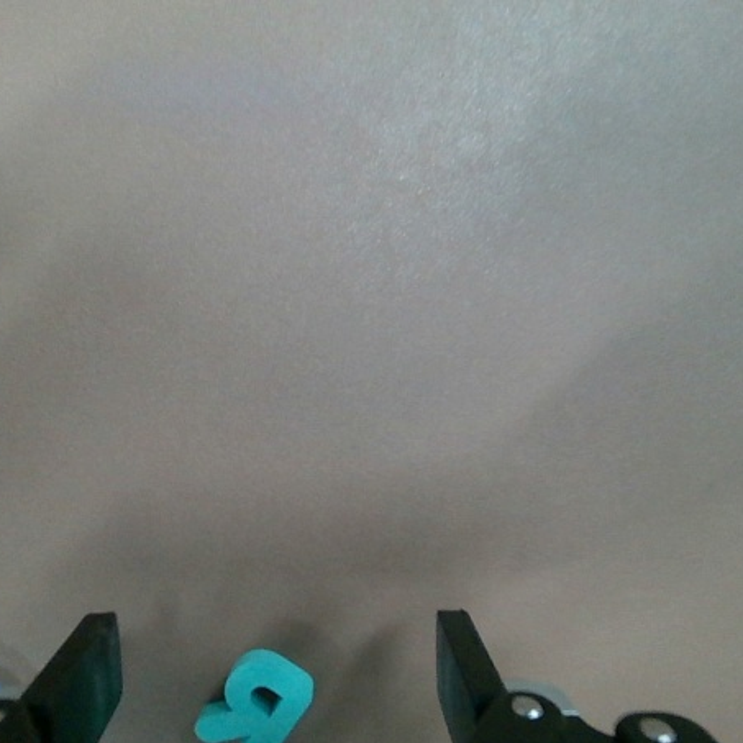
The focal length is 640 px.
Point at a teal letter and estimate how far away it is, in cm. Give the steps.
Pixel: (253, 707)
Endpoints: (233, 740), (289, 661)
Span in pixels = √((289 - 233)² + (740 - 661)²) = 97 px
Actual span ≈ 3.0 cm
Depth = focal length × actual span / span in pixels = 640 × 3.0 / 97 = 19.8 cm
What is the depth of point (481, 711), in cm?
11.4
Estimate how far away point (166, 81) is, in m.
0.195
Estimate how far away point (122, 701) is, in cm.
20.9
